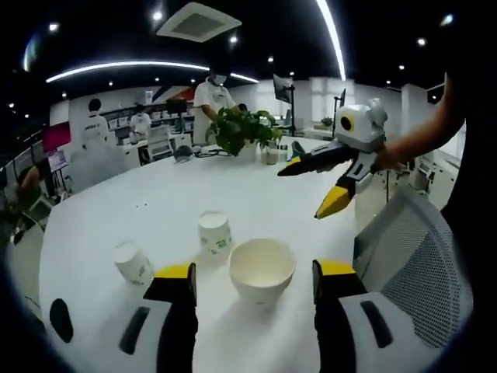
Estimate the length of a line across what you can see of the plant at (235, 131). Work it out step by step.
True size ≈ 39.5 cm
Edges: (207, 130), (282, 135)
Size in pixels = √((282 − 207)² + (135 − 130)²) = 75 px
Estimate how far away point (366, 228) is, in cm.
30.0
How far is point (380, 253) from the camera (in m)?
0.222
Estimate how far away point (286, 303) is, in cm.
19.9
